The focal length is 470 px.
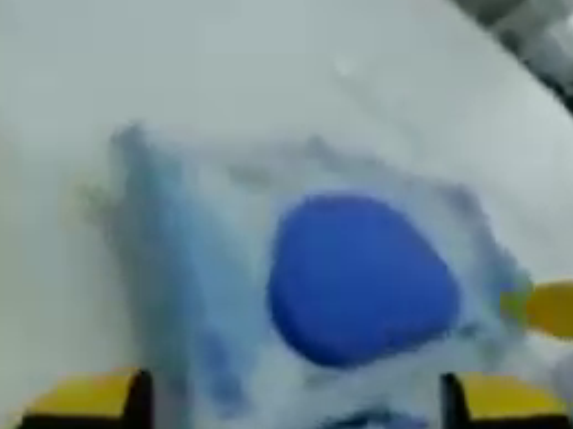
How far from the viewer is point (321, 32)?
1.466 feet

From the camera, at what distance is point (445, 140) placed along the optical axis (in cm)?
44.7

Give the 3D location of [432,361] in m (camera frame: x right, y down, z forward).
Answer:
(0.070, 0.072, 0.213)

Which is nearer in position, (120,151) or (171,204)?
(171,204)

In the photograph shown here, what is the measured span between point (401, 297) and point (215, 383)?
104 mm

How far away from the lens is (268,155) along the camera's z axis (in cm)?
24.4

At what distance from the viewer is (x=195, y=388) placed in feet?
0.474

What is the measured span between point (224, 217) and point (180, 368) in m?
0.067

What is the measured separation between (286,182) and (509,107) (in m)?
0.649

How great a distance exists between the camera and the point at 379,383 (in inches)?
7.38

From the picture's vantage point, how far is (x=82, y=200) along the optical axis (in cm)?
18.1

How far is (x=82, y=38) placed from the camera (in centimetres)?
24.0

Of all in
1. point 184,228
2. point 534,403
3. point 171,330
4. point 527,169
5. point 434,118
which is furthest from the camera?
point 527,169

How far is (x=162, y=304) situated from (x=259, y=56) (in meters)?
0.234

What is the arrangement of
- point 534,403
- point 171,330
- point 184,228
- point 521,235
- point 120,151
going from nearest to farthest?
point 534,403 → point 171,330 → point 184,228 → point 120,151 → point 521,235

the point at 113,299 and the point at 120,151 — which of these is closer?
the point at 113,299

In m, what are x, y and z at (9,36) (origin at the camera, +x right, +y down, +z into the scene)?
(-0.150, -0.094, 0.209)

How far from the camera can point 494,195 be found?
17.11 inches

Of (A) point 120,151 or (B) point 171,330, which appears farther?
(A) point 120,151

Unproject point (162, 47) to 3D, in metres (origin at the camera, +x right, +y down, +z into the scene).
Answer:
(-0.079, -0.105, 0.279)

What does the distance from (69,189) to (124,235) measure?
0.031 m

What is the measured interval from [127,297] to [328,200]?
11.2 cm

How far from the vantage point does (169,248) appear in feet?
0.566
